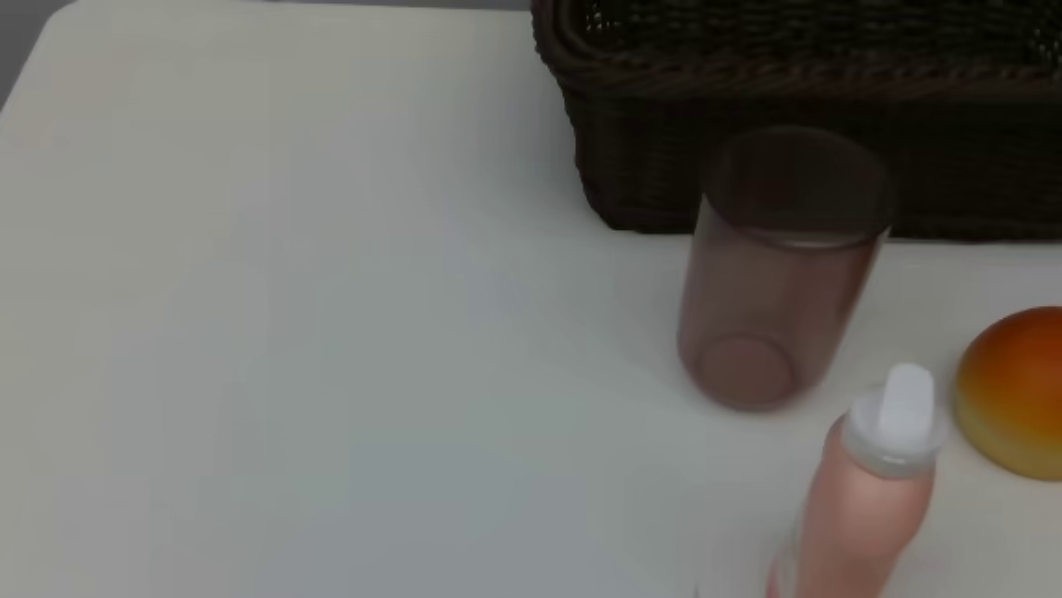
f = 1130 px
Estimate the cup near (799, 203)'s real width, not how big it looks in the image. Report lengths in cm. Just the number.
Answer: 6.5
